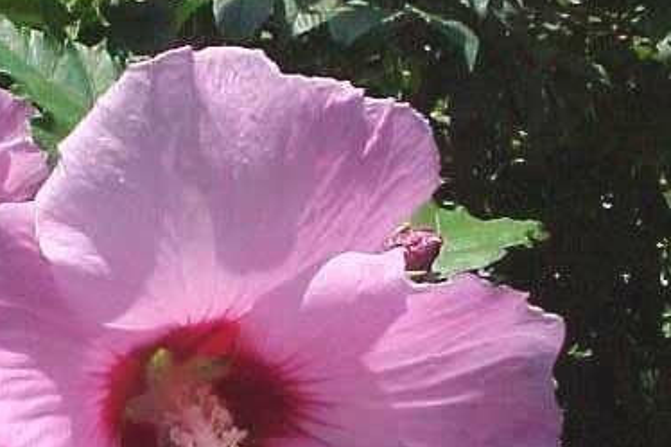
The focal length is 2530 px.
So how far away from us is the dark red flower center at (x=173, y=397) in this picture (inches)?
About 15.4 in
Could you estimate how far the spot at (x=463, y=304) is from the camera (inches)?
About 14.4 in
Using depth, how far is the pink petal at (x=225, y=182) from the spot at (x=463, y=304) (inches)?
About 1.6 in
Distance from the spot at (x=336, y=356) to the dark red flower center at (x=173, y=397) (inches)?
About 1.1 in
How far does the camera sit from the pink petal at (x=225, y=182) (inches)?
About 13.6 in
